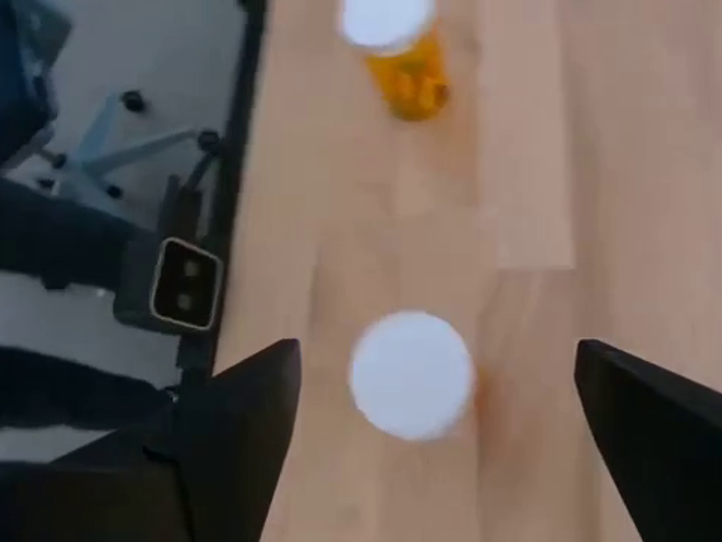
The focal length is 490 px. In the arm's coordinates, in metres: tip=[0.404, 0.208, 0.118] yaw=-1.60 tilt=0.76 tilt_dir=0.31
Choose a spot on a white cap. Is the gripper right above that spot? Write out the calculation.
White cap: pixel (412, 374)
Going straight down, the gripper lands at: (503, 404)
Error right in the image ≈ -0.024 m
Error up in the image ≈ 0.006 m
Image right, in the arm's axes = (cos(yaw), sin(yaw)) = (cos(-1.60), sin(-1.60)) = (-0.029, -1.000)
Image up, in the arm's axes = (-sin(yaw), cos(yaw)) = (1.000, -0.029)
Move = error right × image right + error up × image up = -0.024 × (-0.029, -1.000) + 0.006 × (1.000, -0.029) = (0.007, 0.024) m
Goal = tip + move = (0.404, 0.208) + (0.007, 0.024) = (0.411, 0.232) m
Length of the move = √(0.007² + 0.024²) = 0.025 m
Lined up (within 0.02 m)? 0.025 ≥ 0.02, so no
